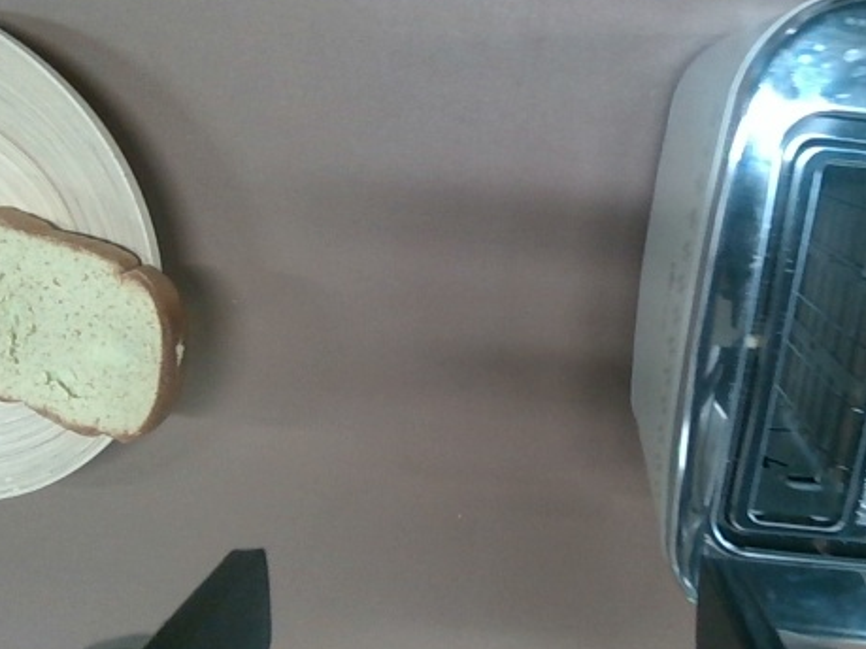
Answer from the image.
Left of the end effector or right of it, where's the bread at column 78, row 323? left
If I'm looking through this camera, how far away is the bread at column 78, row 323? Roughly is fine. roughly 42 centimeters
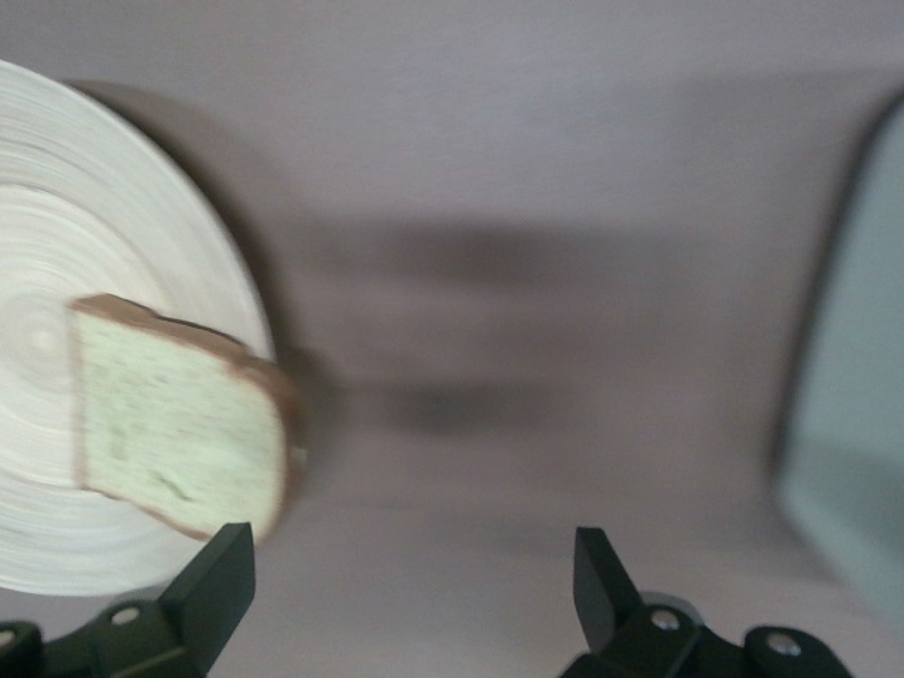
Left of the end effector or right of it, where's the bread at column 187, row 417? left
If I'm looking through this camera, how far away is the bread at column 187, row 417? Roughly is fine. roughly 28 centimeters
